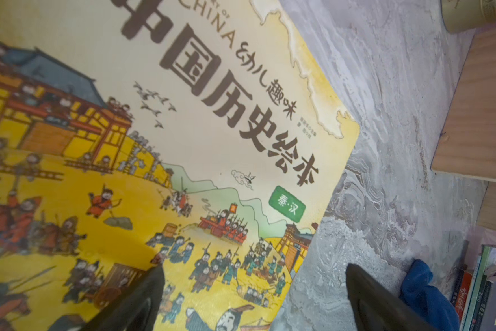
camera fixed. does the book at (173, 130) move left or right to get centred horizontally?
right
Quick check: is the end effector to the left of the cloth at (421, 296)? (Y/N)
Y
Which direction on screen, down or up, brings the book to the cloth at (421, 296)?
down
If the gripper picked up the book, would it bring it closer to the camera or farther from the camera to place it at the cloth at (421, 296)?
farther
